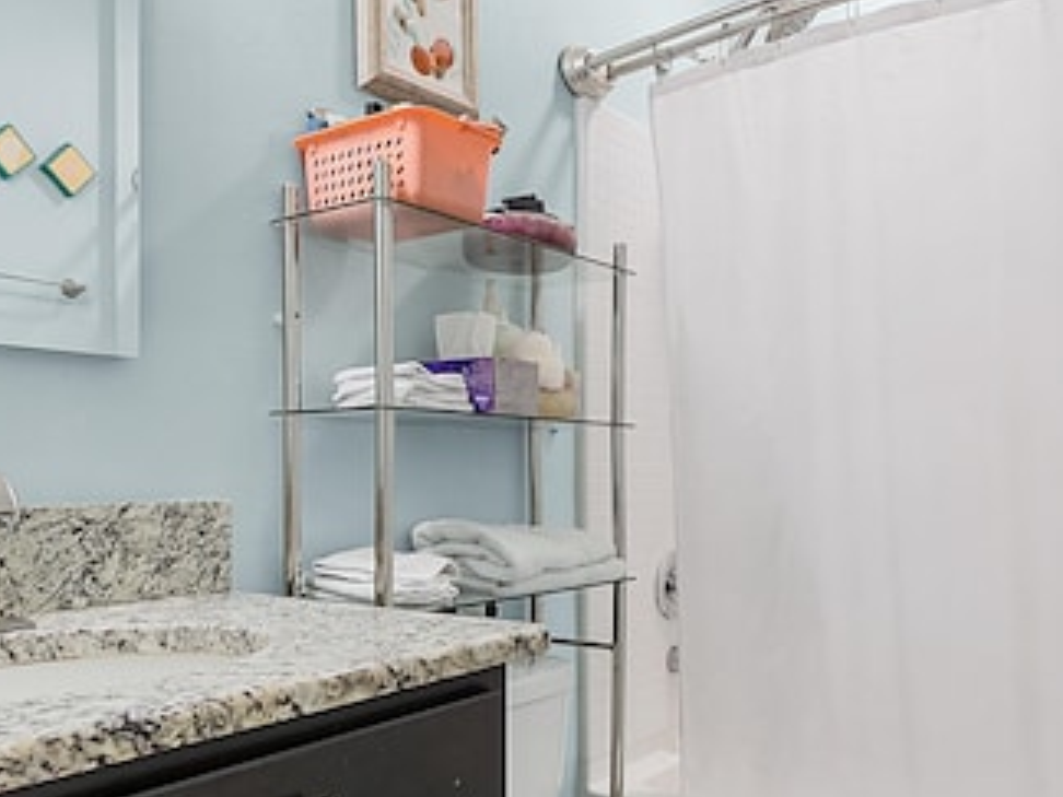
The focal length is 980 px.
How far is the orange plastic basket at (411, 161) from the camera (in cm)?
147.7
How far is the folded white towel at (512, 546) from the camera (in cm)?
162.7
